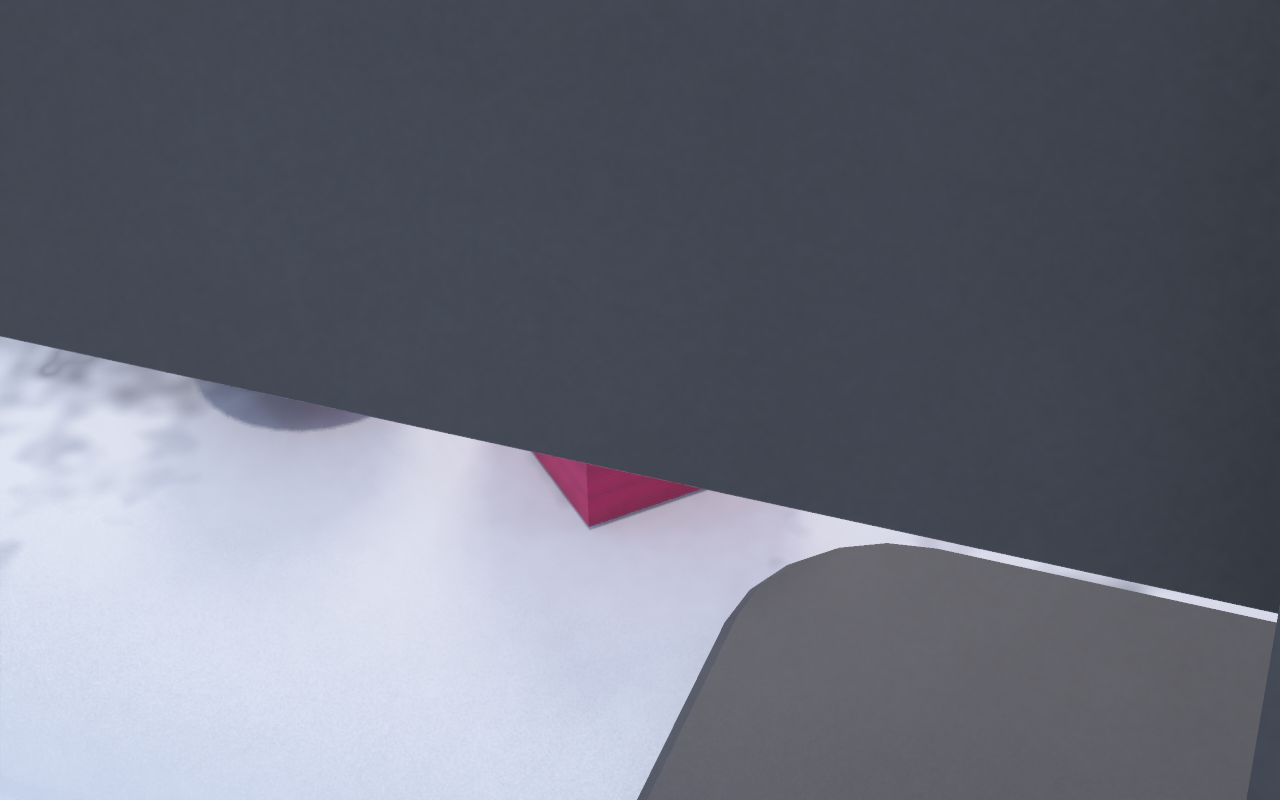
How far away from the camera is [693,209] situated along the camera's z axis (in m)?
0.268

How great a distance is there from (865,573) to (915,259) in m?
0.141

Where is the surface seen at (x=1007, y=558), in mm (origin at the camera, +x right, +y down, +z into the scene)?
(57, 25, 414)

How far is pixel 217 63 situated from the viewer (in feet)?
0.912

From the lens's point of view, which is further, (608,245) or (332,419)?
(332,419)

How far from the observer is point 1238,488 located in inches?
10.42

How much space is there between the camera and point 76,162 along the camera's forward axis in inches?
11.56

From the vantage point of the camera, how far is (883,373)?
0.892 ft

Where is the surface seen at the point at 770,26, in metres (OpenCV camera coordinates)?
(0.012, -0.035, 0.252)

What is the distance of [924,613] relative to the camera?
0.390 meters

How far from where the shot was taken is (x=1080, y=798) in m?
0.360

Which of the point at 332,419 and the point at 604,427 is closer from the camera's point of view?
the point at 604,427

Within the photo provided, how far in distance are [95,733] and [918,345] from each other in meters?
0.169

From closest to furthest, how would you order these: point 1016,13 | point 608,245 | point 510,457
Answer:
point 1016,13 < point 608,245 < point 510,457

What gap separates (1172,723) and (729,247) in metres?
0.135

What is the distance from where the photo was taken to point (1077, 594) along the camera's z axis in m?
0.392

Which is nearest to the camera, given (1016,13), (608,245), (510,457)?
(1016,13)

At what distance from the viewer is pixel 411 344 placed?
0.292 m

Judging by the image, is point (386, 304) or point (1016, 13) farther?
point (386, 304)

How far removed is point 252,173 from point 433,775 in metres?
0.123

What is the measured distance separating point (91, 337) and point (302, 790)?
94mm

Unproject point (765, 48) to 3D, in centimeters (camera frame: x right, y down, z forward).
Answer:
(1.2, -3.3, 25.3)

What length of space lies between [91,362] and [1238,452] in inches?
9.80
